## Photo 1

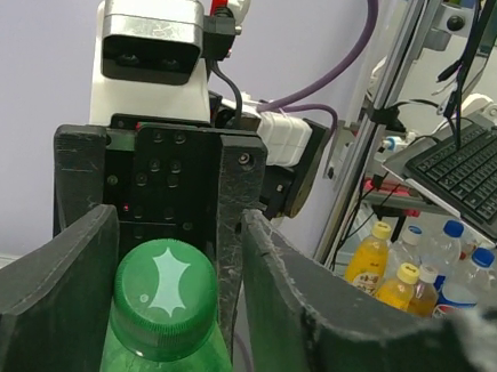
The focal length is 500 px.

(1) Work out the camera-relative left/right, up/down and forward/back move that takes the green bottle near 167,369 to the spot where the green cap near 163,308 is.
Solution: 0.0 centimeters to the left, 2.1 centimeters up, 1.2 centimeters back.
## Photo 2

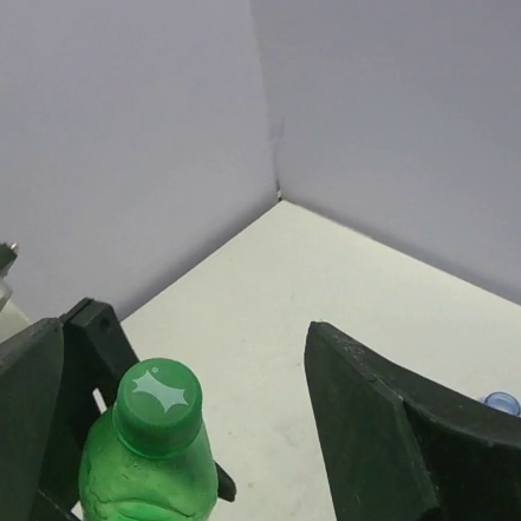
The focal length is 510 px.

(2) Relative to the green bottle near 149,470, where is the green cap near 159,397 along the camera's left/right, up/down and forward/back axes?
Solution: 0.5 centimeters to the right, 3.0 centimeters up, 1.1 centimeters back.
